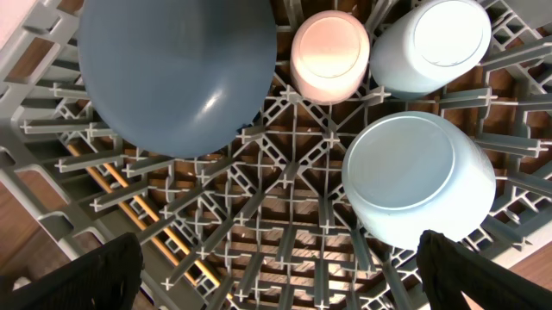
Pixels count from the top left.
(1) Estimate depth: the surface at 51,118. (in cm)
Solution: 35.6 cm.
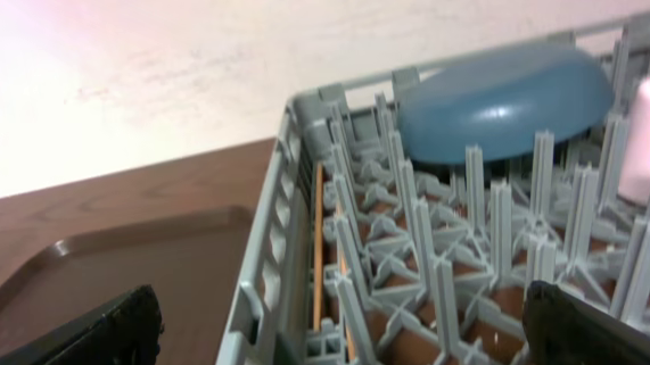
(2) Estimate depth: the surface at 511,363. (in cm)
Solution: 22.3 cm.
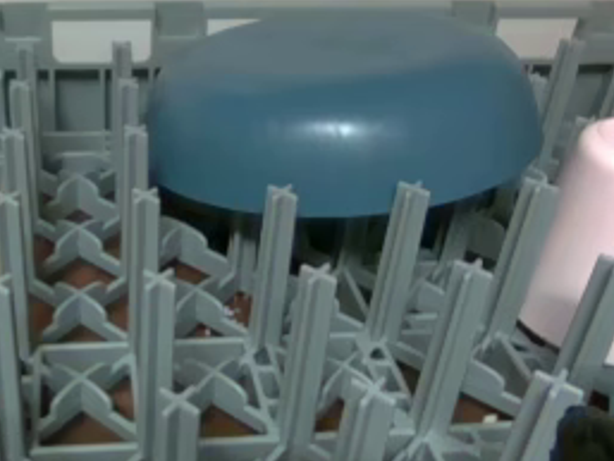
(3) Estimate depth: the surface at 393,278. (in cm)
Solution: 33.9 cm.
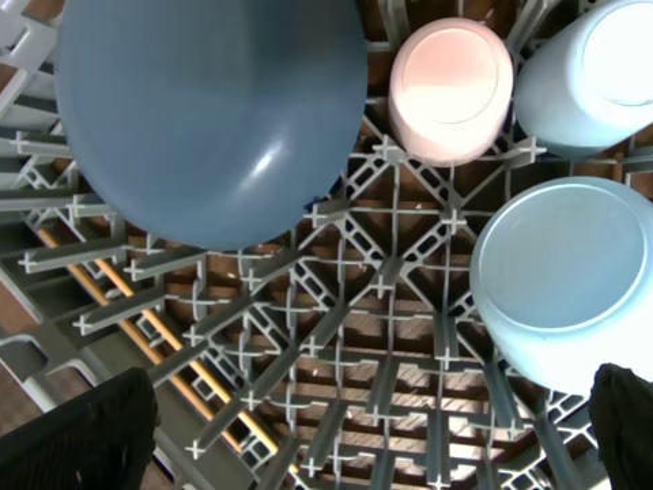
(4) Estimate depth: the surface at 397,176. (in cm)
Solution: 30.9 cm.
